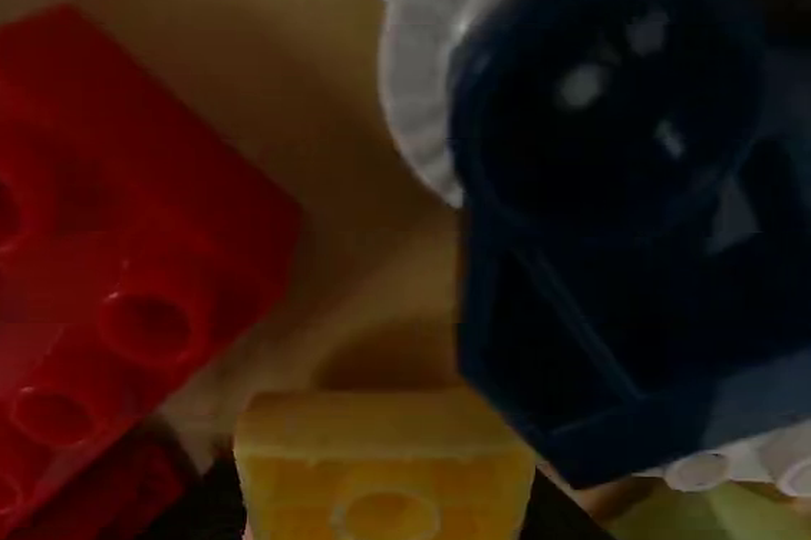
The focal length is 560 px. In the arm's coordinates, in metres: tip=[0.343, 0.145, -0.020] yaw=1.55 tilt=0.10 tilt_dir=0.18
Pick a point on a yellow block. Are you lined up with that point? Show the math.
Yellow block: at (388, 509)
Spot straight below the gripper: (367, 486)
Offset right in the image ≈ 0.003 m
Offset up in the image ≈ 0.018 m (measured in the arm's xy plane; from this camera angle, the point appears below the landing spot)
Image right, in the arm's axes = (cos(yaw), sin(yaw)) = (cos(1.55), sin(1.55)) = (0.021, 1.000)
Image up, in the arm's axes = (-sin(yaw), cos(yaw)) = (-1.000, 0.021)
Move = offset right × image right + offset up × image up = 0.003 × (0.021, 1.000) + 0.018 × (-1.000, 0.021) = (-0.018, 0.003) m
New position = tip + move = (0.343, 0.145) + (-0.018, 0.003) = (0.325, 0.148) m
Distance to move = √((-0.018)² + 0.003²) = 0.018 m
Lined up (within 0.02 m)? 0.018 < 0.02, so yes
